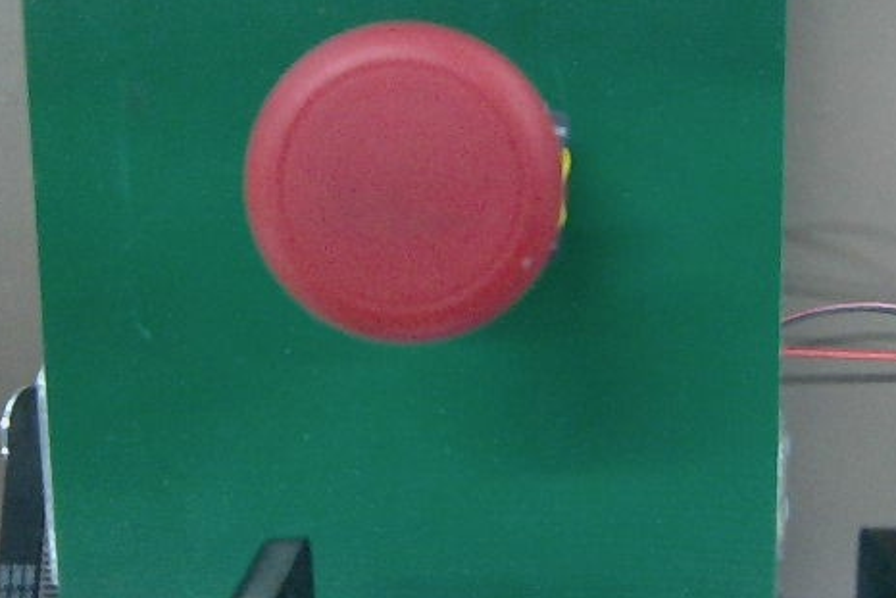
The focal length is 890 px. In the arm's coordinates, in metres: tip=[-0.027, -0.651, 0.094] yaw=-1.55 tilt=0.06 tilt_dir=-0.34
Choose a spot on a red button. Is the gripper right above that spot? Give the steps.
Red button: pixel (404, 191)
Spot straight below the gripper: (569, 505)
Gap right in the picture ≈ -0.028 m
Gap up in the picture ≈ 0.066 m
Picture right, in the arm's axes = (cos(yaw), sin(yaw)) = (cos(-1.55), sin(-1.55)) = (0.021, -1.000)
Picture up, in the arm's axes = (-sin(yaw), cos(yaw)) = (1.000, 0.021)
Move = gap right * picture right + gap up * picture up = -0.028 * (0.021, -1.000) + 0.066 * (1.000, 0.021) = (0.065, 0.029) m
Target = tip + move = (-0.027, -0.651) + (0.065, 0.029) = (0.038, -0.622) m
Distance to move = sqrt(0.065^2 + 0.029^2) = 0.071 m
Lined up (within 0.02 m)? 0.071 >= 0.02, so no
